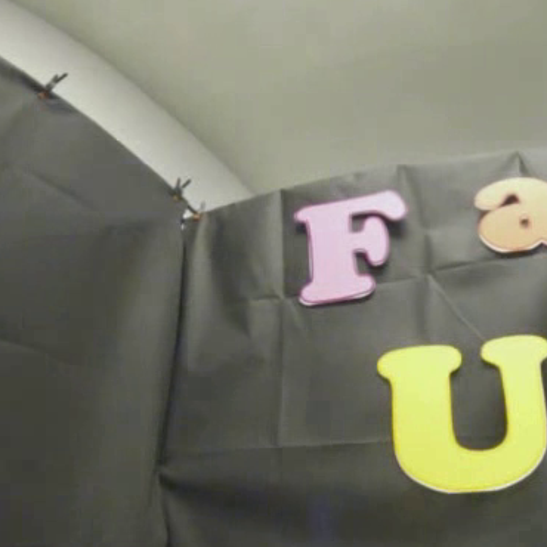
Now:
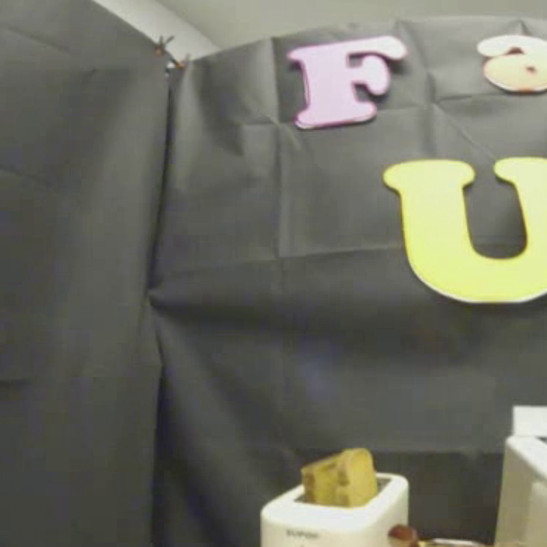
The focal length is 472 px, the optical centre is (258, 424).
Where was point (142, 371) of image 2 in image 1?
[149, 539]
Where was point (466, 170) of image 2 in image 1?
[454, 355]
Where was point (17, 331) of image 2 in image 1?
[37, 504]
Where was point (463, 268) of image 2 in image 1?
[446, 461]
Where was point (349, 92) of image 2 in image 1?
[350, 262]
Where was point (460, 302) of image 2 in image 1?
[441, 493]
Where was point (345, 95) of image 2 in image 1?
[346, 266]
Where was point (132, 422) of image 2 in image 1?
out of view
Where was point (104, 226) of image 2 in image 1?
[120, 403]
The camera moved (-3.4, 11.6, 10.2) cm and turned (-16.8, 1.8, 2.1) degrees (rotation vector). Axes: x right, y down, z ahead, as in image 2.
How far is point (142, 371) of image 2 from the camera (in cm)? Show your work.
Match in image 1: (149, 539)
Lens distortion: too large to triangulate
Depth ≈ 90.4 cm
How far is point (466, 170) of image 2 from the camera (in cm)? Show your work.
Match in image 1: (454, 355)
Lens distortion: too large to triangulate
Depth ≈ 70.3 cm
